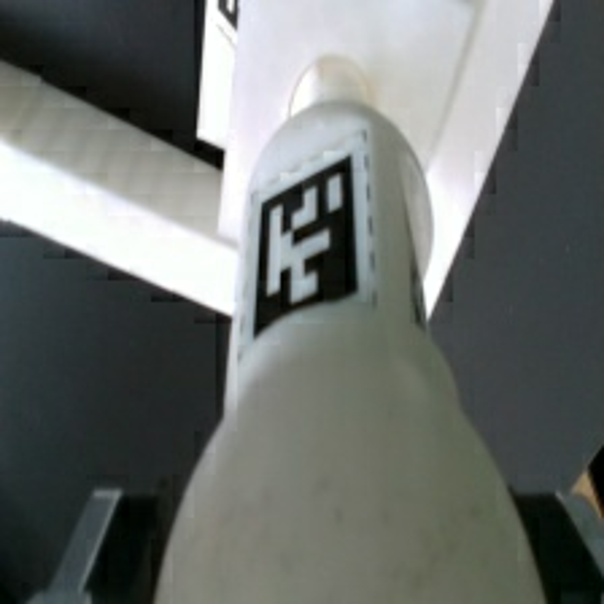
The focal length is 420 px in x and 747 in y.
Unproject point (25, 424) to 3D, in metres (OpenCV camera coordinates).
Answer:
(-0.166, 0.043, 0.253)

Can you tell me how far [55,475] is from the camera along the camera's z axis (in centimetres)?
27.1

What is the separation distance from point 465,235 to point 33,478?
10.67 inches

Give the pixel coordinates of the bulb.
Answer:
(330, 351)

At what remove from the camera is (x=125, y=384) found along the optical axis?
0.791 ft

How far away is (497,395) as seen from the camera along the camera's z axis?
24.5 centimetres

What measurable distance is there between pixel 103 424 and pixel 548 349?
0.832ft

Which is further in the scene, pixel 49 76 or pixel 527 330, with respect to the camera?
pixel 527 330

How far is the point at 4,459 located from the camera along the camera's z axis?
0.265 m

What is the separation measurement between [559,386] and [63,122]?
0.259 meters

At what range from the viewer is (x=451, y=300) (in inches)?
8.66

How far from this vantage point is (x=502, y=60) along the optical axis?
14.5cm

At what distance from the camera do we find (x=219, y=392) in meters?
0.245

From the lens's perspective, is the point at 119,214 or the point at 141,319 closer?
the point at 119,214

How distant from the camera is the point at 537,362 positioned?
236mm

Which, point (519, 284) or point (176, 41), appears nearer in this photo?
point (176, 41)

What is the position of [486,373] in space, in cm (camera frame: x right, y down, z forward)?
(10.1, 2.4, 23.9)

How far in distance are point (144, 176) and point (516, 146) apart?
0.158 metres
